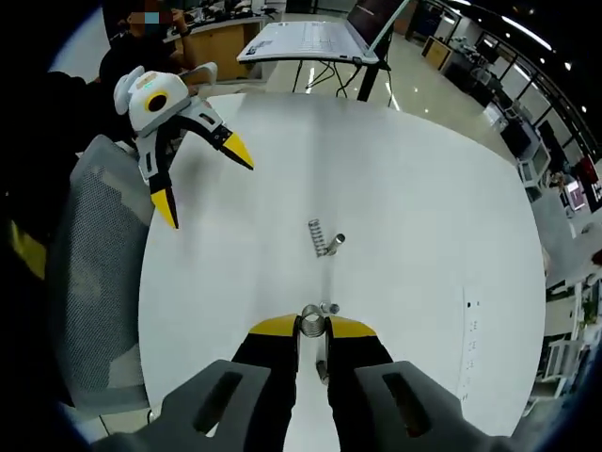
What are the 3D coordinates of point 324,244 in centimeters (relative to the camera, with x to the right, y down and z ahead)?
(2.1, 1.9, 28.0)

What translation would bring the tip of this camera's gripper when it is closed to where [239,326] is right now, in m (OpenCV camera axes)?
(-0.096, 0.065, 0.106)

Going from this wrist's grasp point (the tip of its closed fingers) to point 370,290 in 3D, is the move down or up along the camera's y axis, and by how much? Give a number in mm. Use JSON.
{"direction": "down", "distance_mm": 23}

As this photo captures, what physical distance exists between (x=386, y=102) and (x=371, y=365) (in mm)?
2293

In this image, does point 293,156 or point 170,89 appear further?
point 293,156

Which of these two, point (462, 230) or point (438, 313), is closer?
point (438, 313)

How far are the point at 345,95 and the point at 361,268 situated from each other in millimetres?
1903

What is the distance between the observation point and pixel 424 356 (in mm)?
234

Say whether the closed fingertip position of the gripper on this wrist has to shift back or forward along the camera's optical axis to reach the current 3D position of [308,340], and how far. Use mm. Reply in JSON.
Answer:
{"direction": "forward", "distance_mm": 109}

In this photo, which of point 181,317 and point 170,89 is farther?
point 181,317

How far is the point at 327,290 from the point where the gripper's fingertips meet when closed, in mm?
138

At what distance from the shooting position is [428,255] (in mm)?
293

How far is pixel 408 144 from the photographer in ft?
1.24

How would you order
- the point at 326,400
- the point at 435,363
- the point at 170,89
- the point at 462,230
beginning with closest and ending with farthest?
the point at 170,89, the point at 326,400, the point at 435,363, the point at 462,230

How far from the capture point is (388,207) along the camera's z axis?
1.031ft

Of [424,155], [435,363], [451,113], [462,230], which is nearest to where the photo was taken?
[435,363]

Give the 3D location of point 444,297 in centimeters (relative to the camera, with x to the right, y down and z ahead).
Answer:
(23.2, 11.4, 27.1)

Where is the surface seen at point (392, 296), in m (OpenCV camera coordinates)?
(0.123, 0.096, 0.265)

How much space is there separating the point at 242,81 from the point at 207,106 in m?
1.97

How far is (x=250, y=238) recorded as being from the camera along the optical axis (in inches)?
10.79

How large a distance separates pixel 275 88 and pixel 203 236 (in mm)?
1899

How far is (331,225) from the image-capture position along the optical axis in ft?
0.96

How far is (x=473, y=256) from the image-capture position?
0.30 m

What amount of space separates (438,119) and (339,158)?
240.0 centimetres

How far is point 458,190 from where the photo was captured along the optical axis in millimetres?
356

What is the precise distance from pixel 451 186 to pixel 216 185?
0.47 m

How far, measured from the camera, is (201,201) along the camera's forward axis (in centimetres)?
28.5
